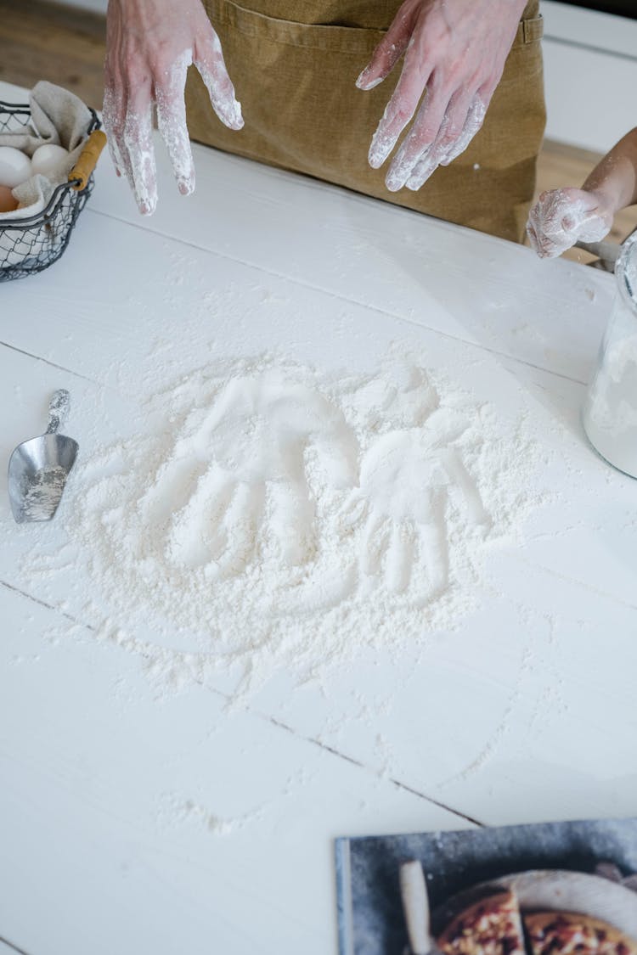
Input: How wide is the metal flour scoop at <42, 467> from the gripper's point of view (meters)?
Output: The metal flour scoop at <42, 467>: about 0.052 m.
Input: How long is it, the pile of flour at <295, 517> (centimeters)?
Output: Roughly 38.2 cm at its longest.
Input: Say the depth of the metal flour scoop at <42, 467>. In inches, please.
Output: Estimated at 43.0 in.
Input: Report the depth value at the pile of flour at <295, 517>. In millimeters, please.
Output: That's 1054 mm.
